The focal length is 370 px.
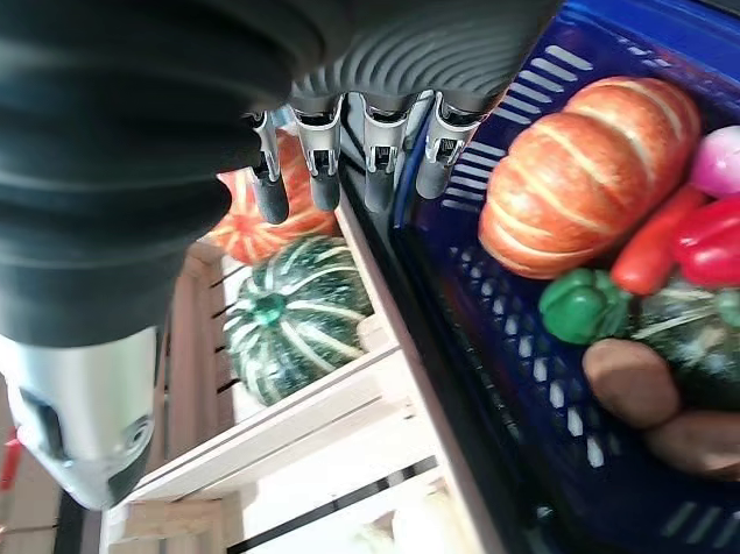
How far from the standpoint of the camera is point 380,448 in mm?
479

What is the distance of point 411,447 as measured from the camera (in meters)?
0.464

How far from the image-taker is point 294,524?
46.8 centimetres

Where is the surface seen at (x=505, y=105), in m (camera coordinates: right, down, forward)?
(0.151, -0.193, 0.436)

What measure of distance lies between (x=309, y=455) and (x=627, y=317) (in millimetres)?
414

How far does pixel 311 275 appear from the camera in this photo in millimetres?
450

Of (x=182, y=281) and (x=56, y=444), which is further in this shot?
(x=182, y=281)

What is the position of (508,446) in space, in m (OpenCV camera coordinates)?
(0.120, 0.148, 0.321)

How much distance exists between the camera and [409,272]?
1.380ft

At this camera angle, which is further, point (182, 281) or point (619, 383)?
point (182, 281)

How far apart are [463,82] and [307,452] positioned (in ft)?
1.641

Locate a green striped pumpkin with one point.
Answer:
[289,329]

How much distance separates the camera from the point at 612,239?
0.349 m

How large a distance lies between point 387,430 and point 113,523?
33.9cm

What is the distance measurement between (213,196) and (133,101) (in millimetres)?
21

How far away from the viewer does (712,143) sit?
1.001 ft

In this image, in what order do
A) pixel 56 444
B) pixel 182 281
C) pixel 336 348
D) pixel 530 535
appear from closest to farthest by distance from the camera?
pixel 56 444 < pixel 530 535 < pixel 336 348 < pixel 182 281

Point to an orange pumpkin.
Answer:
[247, 231]

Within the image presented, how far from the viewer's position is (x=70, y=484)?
7.4 cm
